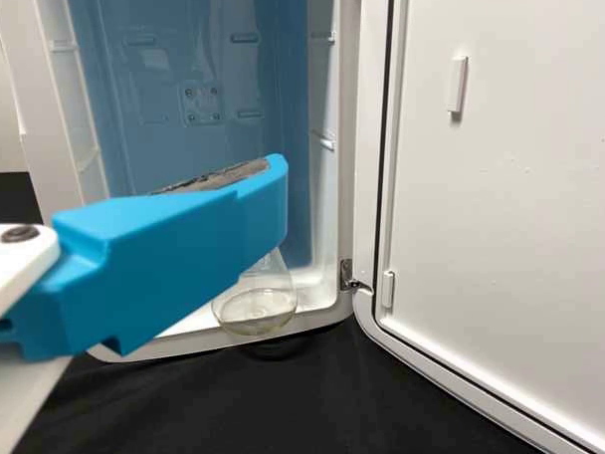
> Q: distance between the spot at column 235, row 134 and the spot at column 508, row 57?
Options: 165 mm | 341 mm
341 mm
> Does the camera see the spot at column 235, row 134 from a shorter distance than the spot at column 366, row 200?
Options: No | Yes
No
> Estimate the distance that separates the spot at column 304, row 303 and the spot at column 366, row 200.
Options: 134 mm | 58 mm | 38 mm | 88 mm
134 mm
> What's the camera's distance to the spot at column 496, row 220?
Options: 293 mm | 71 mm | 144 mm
293 mm
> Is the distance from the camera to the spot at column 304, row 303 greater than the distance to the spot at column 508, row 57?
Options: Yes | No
Yes
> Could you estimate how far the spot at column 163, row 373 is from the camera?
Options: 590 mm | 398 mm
398 mm
